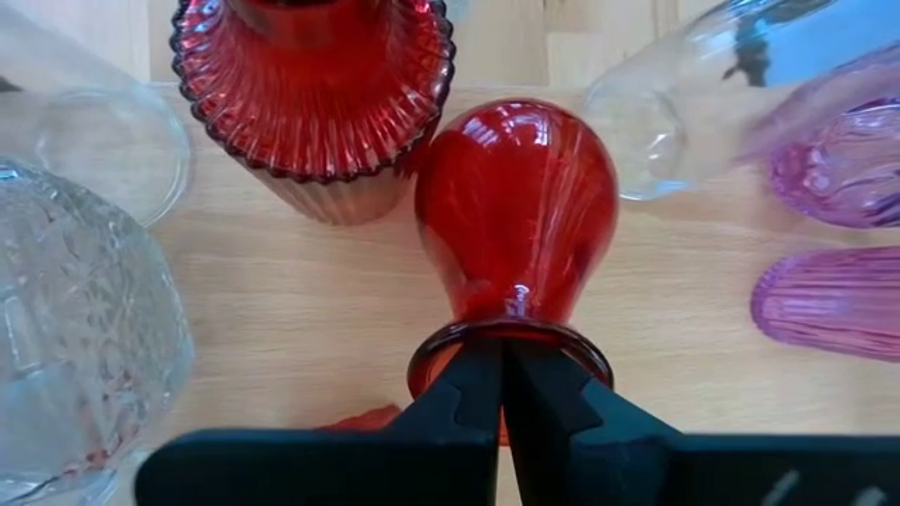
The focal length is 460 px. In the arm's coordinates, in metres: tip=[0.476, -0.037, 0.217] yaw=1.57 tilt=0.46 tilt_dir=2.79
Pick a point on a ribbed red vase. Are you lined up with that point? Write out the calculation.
Ribbed red vase: at (317, 97)
Where the gripper would land: (447, 320)
Offset right in the image: about -0.040 m
Offset up in the image: about 0.049 m
Image right, in the arm's axes = (cos(yaw), sin(yaw)) = (cos(1.57), sin(1.57)) = (0.001, 1.000)
Image up, in the arm's axes = (-sin(yaw), cos(yaw)) = (-1.000, 0.001)
Move = offset right * image right + offset up * image up = -0.040 * (0.001, 1.000) + 0.049 * (-1.000, 0.001) = (-0.049, -0.040) m
Target = tip + move = (0.476, -0.037) + (-0.049, -0.040) = (0.427, -0.077) m
Length of the move = sqrt((-0.049)^2 + (-0.040)^2) = 0.063 m
Lined up (within 0.02 m)? 0.063 >= 0.02, so no
